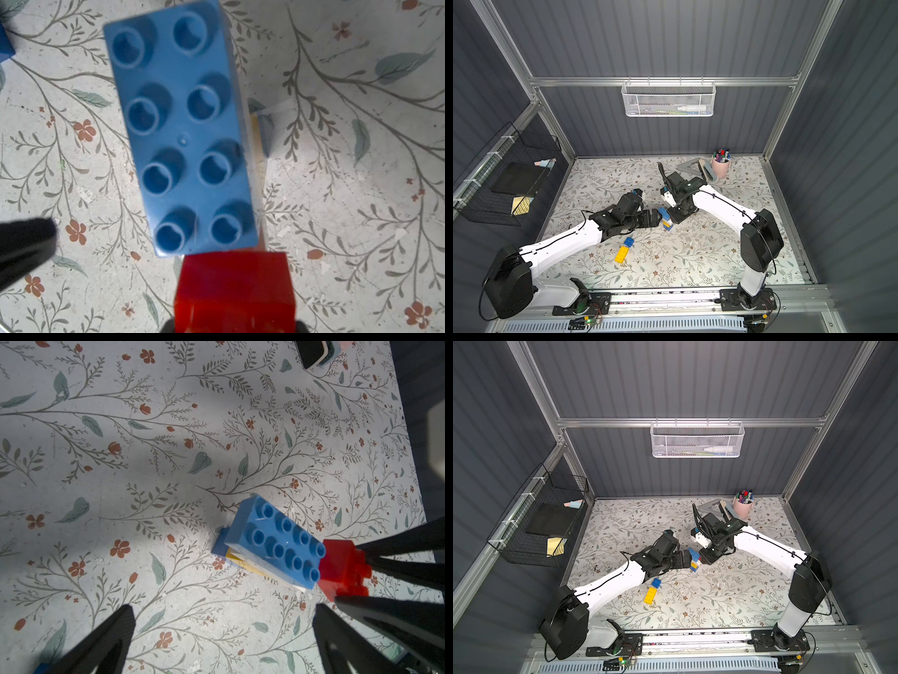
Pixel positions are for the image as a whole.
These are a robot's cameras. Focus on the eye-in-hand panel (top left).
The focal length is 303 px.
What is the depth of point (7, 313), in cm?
25.5
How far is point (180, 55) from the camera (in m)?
0.076
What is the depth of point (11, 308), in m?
0.253
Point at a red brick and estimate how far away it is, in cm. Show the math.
Position in the image: (232, 307)
Endpoints: (175, 324), (294, 324)
Apparent size = 294 - 175 = 119 px
Actual size ≈ 3.1 cm
Distance from the camera = focal length × actual size / apparent size = 303 × 3.1 / 119 = 7.9 cm
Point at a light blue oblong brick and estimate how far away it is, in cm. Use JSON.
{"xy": [183, 125], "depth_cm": 8.0}
